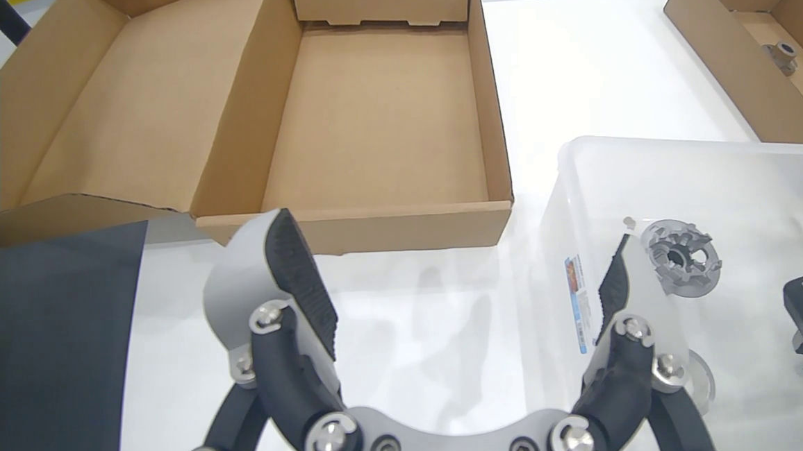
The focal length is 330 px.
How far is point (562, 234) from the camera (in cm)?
23.2
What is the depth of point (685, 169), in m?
0.24
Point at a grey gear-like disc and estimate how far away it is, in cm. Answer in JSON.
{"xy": [681, 261], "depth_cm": 23.3}
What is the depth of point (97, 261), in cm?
28.0
